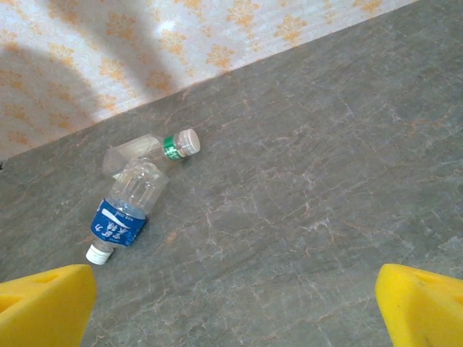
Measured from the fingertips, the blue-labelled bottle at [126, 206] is 341 mm away.
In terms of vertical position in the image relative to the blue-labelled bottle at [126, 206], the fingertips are further down.
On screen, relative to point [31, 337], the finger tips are higher.
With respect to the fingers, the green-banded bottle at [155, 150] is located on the left.
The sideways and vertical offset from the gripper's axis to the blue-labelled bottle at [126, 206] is 152 mm to the left and 146 mm down.
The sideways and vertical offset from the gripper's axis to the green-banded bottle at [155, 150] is 128 mm to the left and 97 mm down.
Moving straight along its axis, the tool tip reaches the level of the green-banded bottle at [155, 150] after 359 mm.
